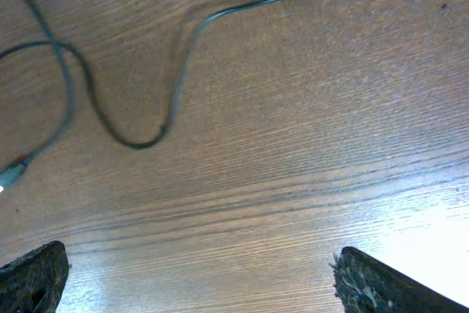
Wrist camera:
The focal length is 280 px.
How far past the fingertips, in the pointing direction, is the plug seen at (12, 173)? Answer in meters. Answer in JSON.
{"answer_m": 0.169}

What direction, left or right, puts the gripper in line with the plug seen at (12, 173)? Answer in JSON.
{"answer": "left"}

